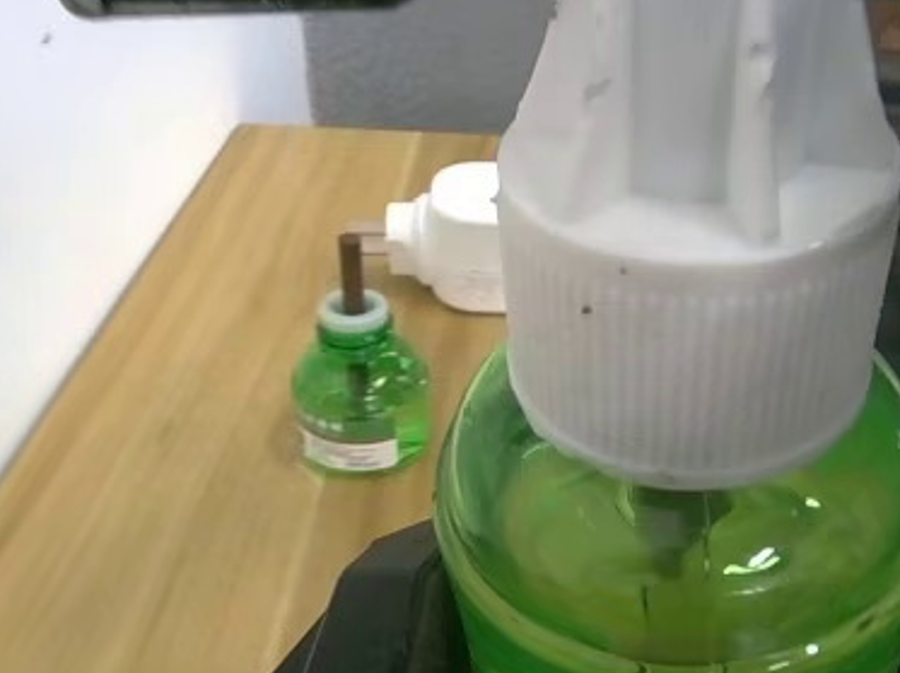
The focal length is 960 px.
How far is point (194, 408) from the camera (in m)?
0.339
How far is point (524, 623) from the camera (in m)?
0.073
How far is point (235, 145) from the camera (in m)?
0.523
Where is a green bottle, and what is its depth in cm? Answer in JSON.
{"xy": [688, 650], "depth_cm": 7.0}
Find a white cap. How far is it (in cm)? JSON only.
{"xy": [700, 155], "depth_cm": 5.5}
